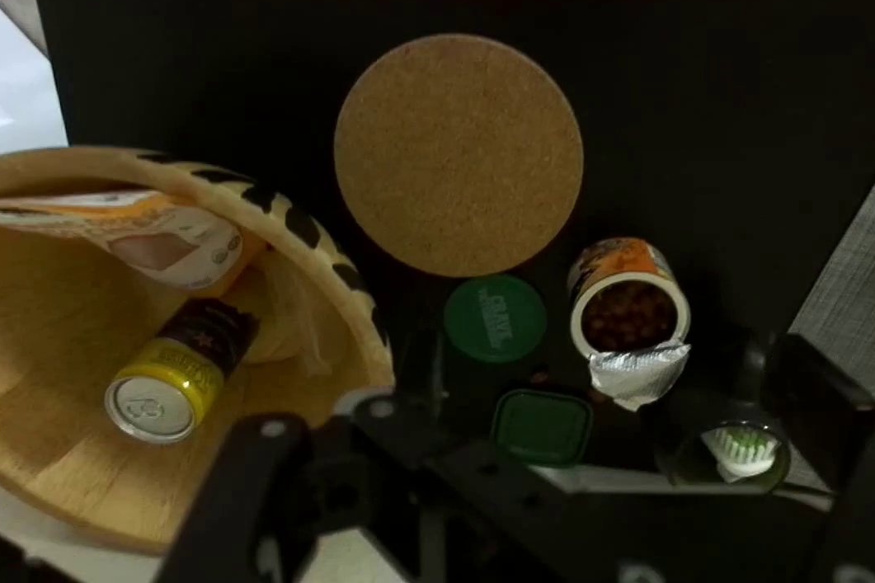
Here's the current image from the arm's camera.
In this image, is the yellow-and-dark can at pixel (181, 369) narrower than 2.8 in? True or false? True
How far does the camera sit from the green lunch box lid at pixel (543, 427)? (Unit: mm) It's about 567 mm away.
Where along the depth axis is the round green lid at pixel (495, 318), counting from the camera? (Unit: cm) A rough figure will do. I'd estimate 51 cm.
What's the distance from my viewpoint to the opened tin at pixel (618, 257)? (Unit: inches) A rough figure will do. Depth: 17 in.
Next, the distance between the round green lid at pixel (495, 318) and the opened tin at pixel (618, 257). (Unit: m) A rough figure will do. Looks like 0.12 m.
